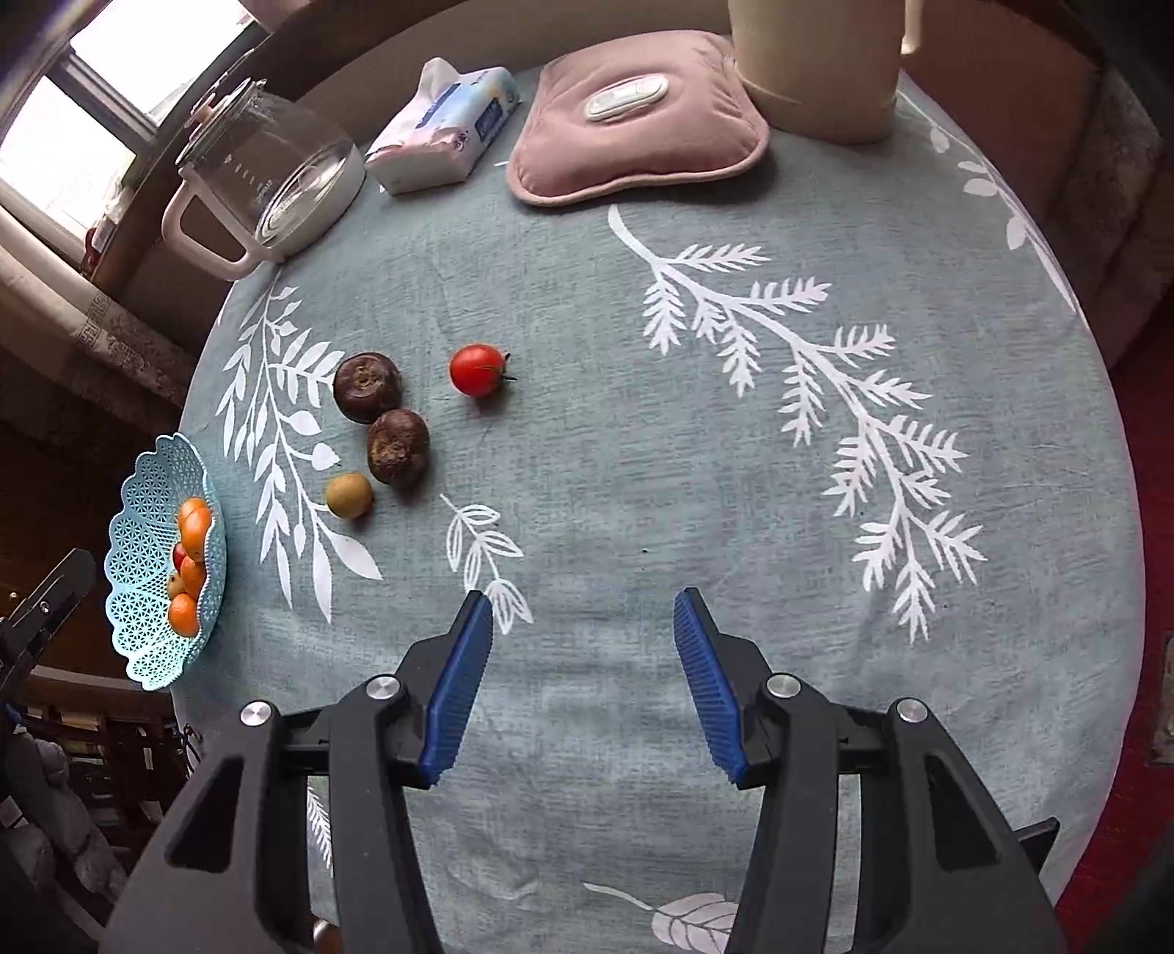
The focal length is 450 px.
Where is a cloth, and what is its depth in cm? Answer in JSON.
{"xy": [661, 477], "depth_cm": 19.0}
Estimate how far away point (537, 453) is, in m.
0.212
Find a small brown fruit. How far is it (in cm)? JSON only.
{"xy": [349, 495], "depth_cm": 22.1}
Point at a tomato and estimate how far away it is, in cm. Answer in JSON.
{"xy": [478, 370], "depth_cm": 21.1}
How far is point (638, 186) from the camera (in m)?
0.219
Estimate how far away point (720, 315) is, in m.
0.197
